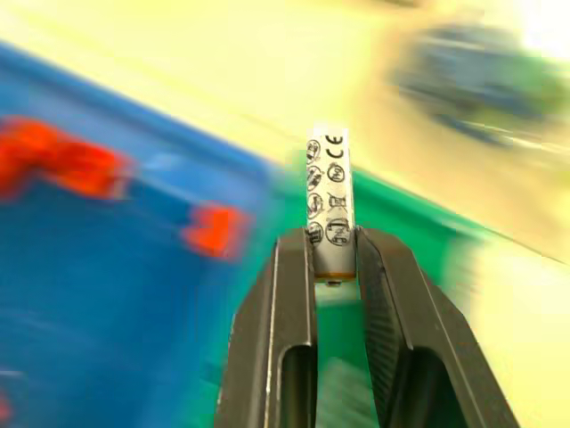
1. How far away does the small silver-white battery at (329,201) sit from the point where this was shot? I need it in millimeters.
100 mm
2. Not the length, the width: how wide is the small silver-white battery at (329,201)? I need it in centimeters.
1.3 cm
